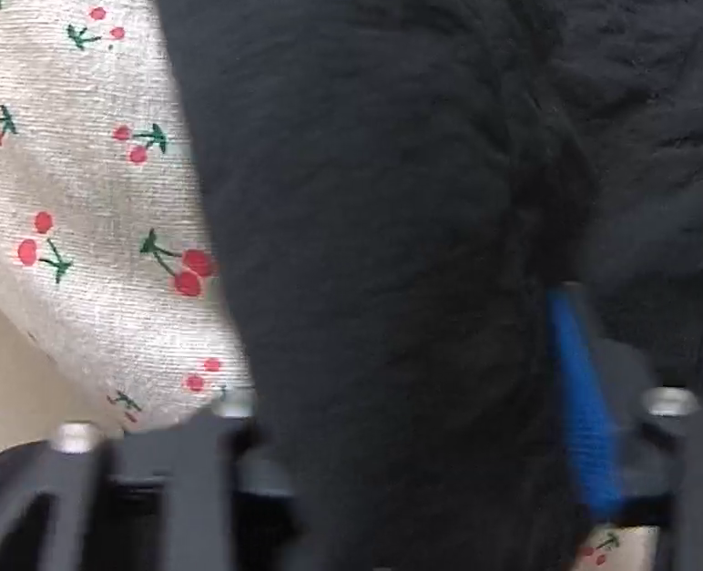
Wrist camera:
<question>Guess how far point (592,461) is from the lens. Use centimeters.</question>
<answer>7.8 cm</answer>
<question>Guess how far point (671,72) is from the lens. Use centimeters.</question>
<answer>16.2 cm</answer>
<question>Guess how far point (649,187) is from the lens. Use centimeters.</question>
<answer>14.8 cm</answer>
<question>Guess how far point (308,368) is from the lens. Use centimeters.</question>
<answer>8.1 cm</answer>
